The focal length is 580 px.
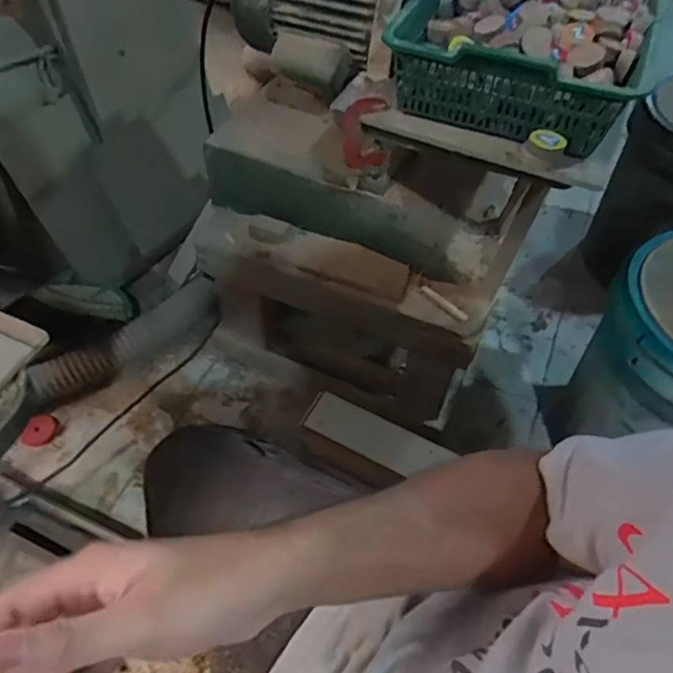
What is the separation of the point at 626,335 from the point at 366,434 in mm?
370

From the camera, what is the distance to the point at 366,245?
0.830m

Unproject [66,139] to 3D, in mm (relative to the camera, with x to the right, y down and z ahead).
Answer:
(-522, -382, 1093)

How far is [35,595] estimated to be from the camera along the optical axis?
0.842 feet

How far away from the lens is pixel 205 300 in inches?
44.25

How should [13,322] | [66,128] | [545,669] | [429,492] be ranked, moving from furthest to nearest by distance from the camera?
1. [66,128]
2. [13,322]
3. [429,492]
4. [545,669]

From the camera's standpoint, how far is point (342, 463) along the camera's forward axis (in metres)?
0.880

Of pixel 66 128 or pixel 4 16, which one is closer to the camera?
pixel 4 16

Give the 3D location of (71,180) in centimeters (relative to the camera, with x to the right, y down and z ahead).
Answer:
(-51.7, -30.5, 110.3)

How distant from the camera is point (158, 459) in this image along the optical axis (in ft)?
2.348

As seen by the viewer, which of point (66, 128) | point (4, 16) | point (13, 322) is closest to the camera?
point (13, 322)

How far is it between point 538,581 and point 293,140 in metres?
0.654

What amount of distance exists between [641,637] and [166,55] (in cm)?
141.8

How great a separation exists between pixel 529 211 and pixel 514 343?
53.0 cm

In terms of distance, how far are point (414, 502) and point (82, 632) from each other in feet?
0.633

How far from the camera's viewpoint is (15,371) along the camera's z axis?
1.609ft

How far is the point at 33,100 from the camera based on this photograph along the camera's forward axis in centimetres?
103.3

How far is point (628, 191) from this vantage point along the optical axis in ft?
3.545

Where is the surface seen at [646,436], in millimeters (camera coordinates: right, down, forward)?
(198, 64, 377)

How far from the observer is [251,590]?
10.40 inches

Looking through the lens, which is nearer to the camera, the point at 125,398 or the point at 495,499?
the point at 495,499

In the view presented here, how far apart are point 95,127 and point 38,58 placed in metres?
0.149
